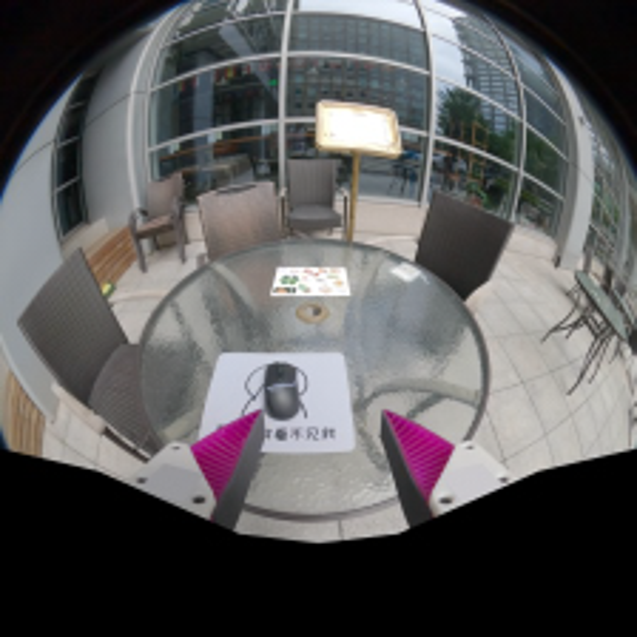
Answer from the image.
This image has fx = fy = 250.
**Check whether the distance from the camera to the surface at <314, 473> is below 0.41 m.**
yes

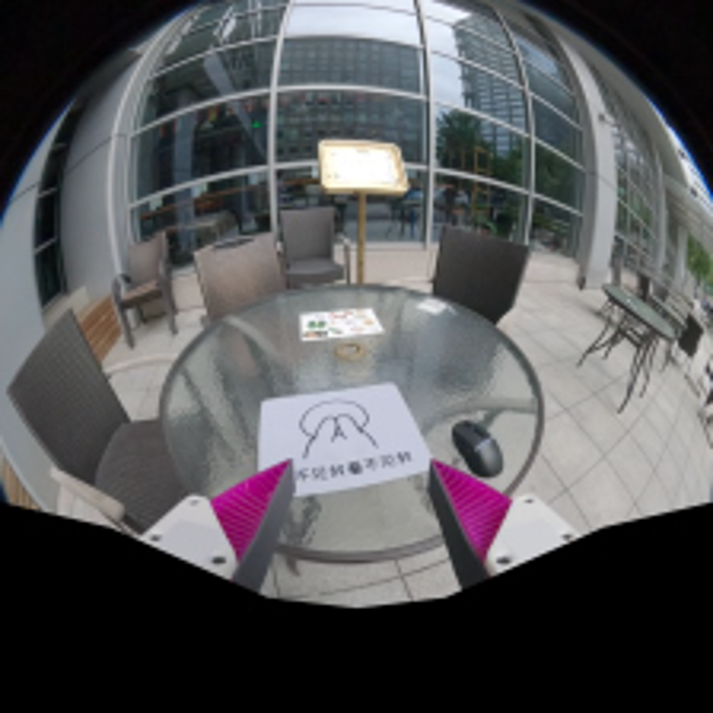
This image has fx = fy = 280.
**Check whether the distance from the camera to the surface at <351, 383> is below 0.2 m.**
no

